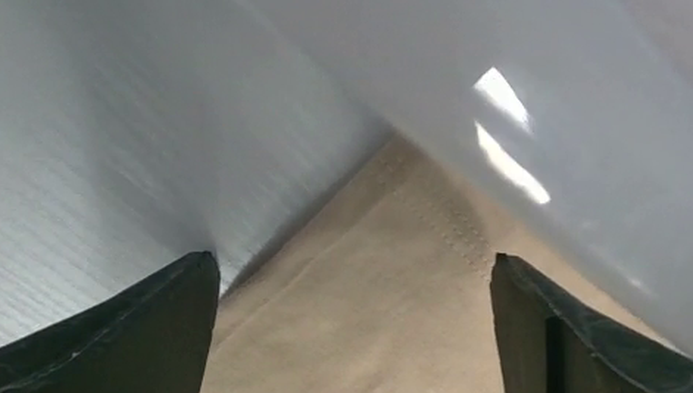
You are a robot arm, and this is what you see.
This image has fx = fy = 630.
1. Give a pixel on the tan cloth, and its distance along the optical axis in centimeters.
(375, 390), 17 centimetres
